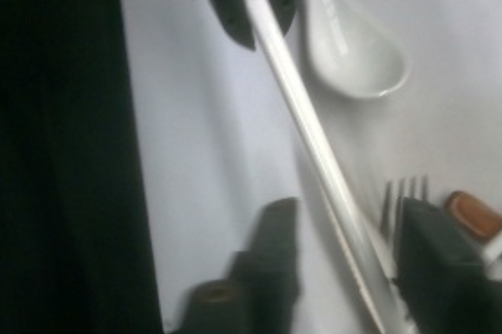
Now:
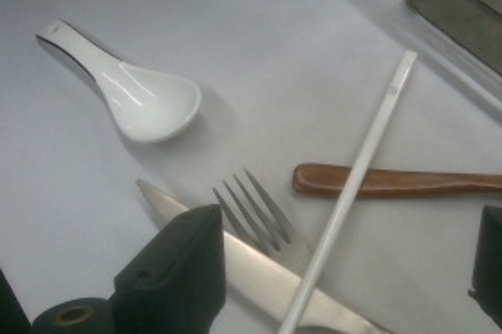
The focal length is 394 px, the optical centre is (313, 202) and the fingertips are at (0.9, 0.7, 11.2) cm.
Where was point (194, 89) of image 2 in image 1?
[402, 61]
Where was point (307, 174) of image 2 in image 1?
[463, 204]
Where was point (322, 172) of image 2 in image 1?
[477, 210]
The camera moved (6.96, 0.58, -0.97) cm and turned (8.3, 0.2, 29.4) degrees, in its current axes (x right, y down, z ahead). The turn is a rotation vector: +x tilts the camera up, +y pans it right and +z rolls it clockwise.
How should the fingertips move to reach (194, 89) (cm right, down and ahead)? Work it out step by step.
Match in image 1: (402, 61)
Lens distortion: small
Without the rotation = (402, 61) rotated by (-8.3, -0.2, -29.4) degrees = (334, 97)
Parallax in x = 334 - 194 = 140 px
Pixels from centre = 334 - 313 = 21 px
Depth = (focal length * move right - pixels from centre * move ahead) / parallax = (394 * 6.96 - 21 * (-0.97)) / 140 = (2742.24 - (-20.37)) / 140 = 2762.61 / 140 = 19.7 cm
Right of the camera = (x - centre x) * depth / focal length = (194 - 313) * 19.7 / 394 = -5.9 cm
Down from the camera = (y - centre y) * depth / focal length = (89 - 202) * 19.7 / 394 = -5.6 cm
From the fingertips = (right, down, depth) - fingertips = (-5.9, -5.6, 19.7) - (0.9, 0.7, 11.2) = (-6.8, -6.3, 8.5) cm
Is that point where the fingertips would close? no
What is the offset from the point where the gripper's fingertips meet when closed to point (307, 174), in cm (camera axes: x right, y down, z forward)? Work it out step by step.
Match in image 1: (463, 204)
Lens distortion: small
Without the rotation = (463, 204) rotated by (-8.3, -0.2, -29.4) degrees = (457, 185)
Parallax in x = 457 - 307 = 150 px
Pixels from centre = 457 - 313 = 144 px
Depth = (focal length * move right - pixels from centre * move ahead) / parallax = (394 * 6.96 - 144 * (-0.97)) / 150 = (2742.24 - (-139.68)) / 150 = 2881.92 / 150 = 19.2 cm
Right of the camera = (x - centre x) * depth / focal length = (307 - 313) * 19.2 / 394 = -0.3 cm
Down from the camera = (y - centre y) * depth / focal length = (174 - 202) * 19.2 / 394 = -1.4 cm
From the fingertips = (right, down, depth) - fingertips = (-0.3, -1.4, 19.2) - (0.9, 0.7, 11.2) = (-1.2, -2.1, 8.0) cm
Is that point where the fingertips would close? no
